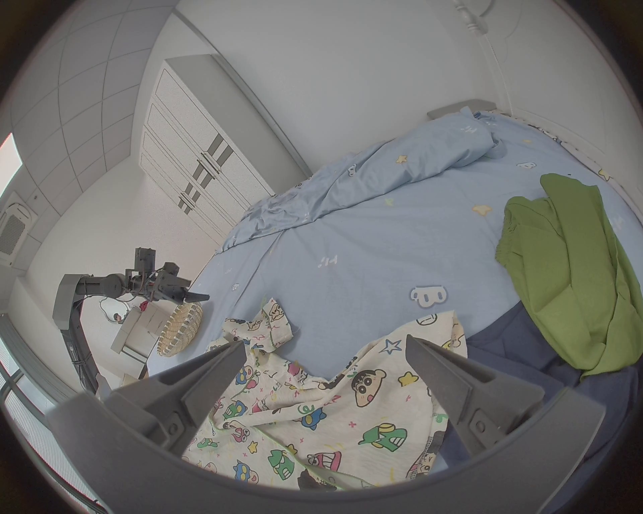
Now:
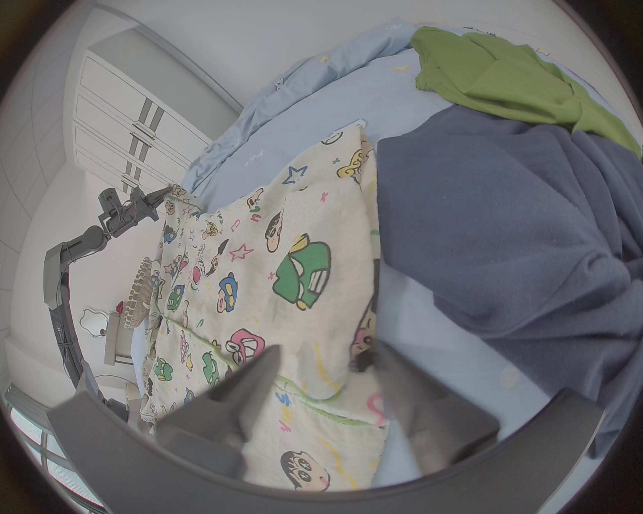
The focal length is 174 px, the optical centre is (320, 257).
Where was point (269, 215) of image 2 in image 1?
[356, 370]
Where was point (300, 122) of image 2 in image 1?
[379, 244]
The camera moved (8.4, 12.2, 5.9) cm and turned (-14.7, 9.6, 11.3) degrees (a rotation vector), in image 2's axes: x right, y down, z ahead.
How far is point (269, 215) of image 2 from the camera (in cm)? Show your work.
Same point in image 1: (356, 370)
Lens distortion: too large to triangulate
Estimated depth ~ 16.9 cm
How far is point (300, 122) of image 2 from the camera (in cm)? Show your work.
Same point in image 1: (379, 244)
Lens distortion: too large to triangulate
Estimated depth ~ 27.3 cm
